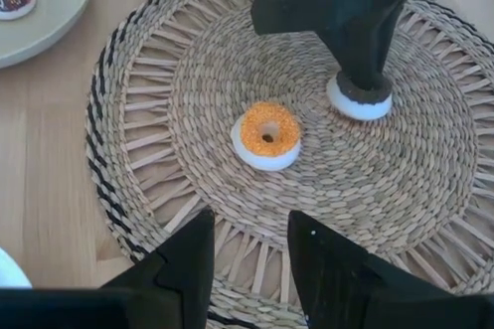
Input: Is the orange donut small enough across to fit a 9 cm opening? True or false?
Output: True
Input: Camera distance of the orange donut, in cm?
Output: 22.7 cm
